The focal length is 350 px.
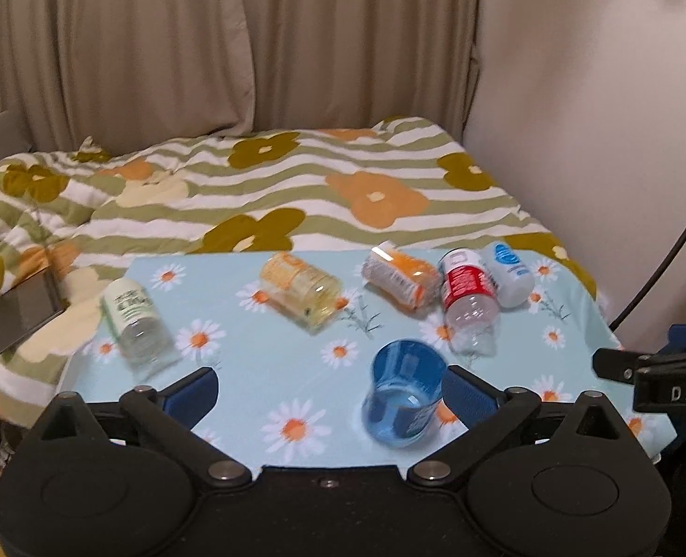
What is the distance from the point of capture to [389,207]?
0.918 metres

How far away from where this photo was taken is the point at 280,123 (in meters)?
1.433

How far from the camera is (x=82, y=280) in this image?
676mm

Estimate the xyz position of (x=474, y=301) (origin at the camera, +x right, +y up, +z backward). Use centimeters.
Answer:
(14.3, -2.4, -35.9)

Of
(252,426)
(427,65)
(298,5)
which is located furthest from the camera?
(427,65)

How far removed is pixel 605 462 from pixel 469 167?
119.0cm

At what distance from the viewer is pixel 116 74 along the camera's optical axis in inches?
43.69

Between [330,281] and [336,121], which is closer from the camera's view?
[330,281]

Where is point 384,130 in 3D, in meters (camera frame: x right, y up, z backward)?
(0.183, 0.647, -1.421)

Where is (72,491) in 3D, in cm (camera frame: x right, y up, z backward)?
(-4.9, -3.9, -4.0)

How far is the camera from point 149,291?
1.364ft

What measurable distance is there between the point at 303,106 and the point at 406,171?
63.9 centimetres

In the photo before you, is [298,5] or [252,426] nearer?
[252,426]

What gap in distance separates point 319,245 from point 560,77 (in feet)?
2.934

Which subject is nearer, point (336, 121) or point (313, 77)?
point (313, 77)

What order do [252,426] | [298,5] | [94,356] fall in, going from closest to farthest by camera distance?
[252,426], [94,356], [298,5]

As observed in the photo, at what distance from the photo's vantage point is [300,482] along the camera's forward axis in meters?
0.056

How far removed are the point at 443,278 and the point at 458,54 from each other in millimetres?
1280

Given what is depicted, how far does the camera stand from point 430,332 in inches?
15.62

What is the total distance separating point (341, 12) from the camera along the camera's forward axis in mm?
1119

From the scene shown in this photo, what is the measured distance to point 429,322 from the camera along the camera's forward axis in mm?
408

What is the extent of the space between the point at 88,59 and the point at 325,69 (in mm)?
1117

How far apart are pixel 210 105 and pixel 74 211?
0.725 metres
